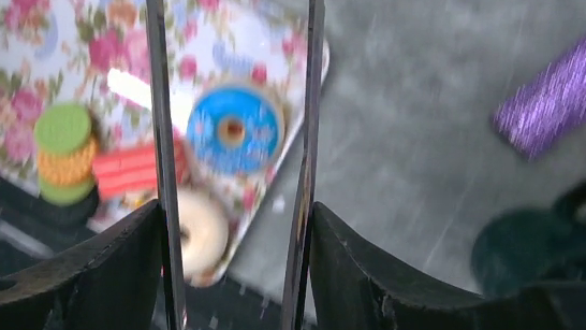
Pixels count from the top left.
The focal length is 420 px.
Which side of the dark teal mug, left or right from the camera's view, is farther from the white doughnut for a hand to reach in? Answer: Right.
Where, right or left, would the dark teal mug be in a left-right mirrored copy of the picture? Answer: Left.
